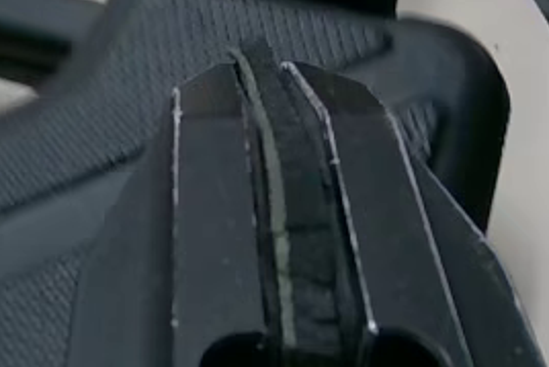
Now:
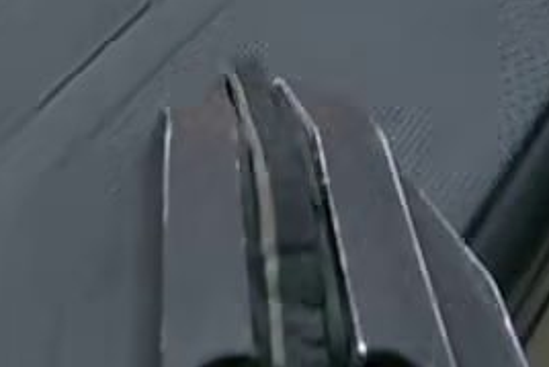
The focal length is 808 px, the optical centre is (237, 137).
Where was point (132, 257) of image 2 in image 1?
on the gripper
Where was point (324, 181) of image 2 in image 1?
moved
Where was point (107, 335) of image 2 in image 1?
on the gripper
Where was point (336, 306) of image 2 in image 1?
on the gripper
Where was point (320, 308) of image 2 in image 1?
on the gripper
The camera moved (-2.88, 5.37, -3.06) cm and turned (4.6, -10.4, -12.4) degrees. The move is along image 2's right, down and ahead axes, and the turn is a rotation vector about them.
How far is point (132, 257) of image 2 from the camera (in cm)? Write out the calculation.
Same point in image 1: it moves with the camera, so can't triangulate
Depth by eye ≈ 6.1 cm
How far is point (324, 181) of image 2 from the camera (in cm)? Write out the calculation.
Same point in image 1: it moved, so can't triangulate
Depth by eye ≈ 6.9 cm
